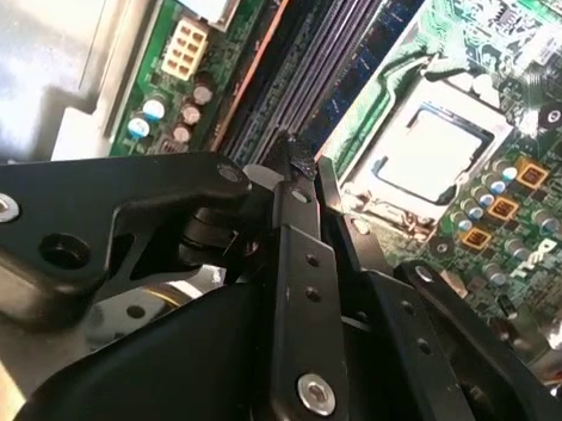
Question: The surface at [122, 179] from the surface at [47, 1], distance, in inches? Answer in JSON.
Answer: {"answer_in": 5}

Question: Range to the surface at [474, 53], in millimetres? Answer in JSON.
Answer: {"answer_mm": 174}

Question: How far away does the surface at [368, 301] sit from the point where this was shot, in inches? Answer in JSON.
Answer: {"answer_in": 4}

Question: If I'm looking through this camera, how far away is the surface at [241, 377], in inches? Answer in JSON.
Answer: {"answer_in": 3}

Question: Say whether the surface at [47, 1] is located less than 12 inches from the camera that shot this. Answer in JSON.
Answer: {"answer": true}

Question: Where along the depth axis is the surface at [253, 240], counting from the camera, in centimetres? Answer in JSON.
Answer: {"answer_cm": 11}

